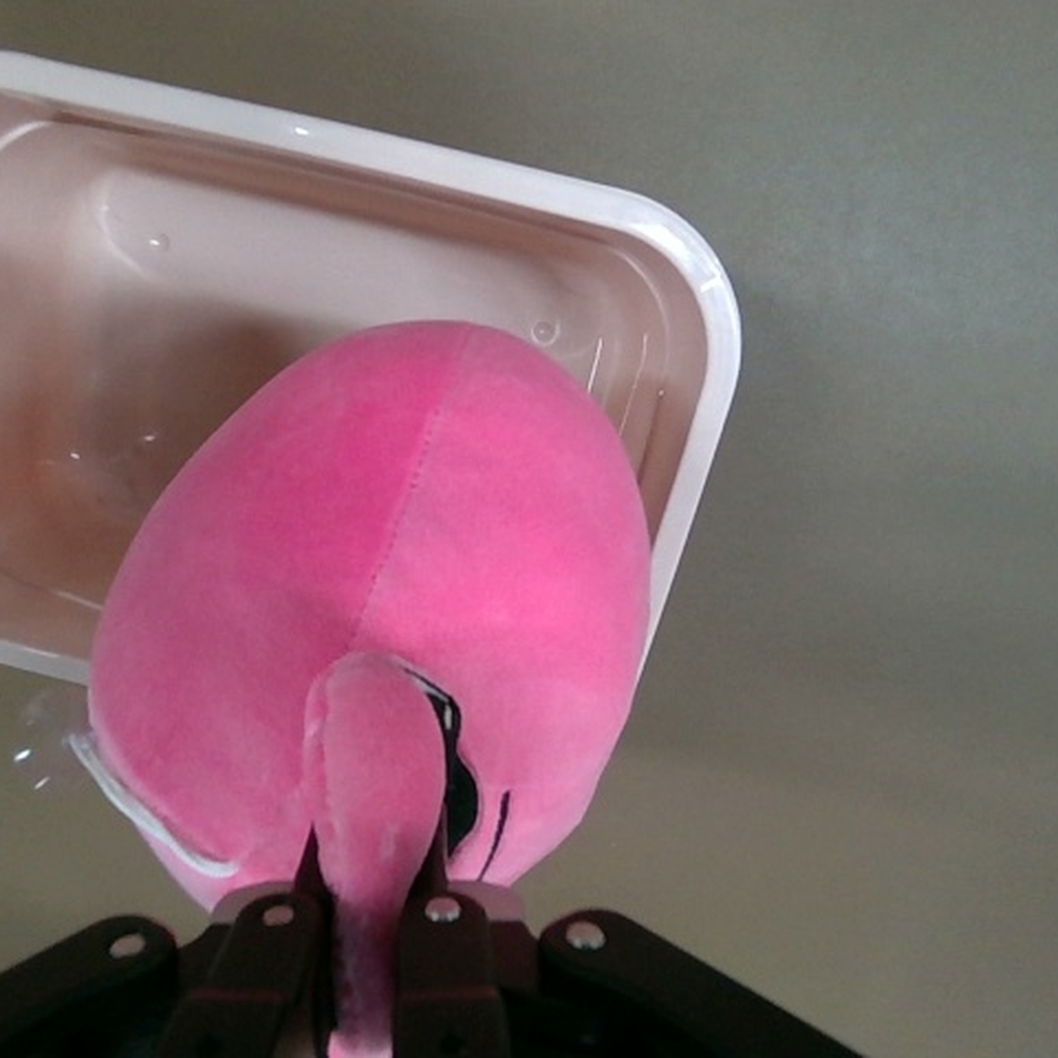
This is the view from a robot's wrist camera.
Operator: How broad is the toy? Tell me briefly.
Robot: Close to 14.7 cm.
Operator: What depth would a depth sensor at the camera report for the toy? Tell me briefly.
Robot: Somewhere near 17.4 cm.
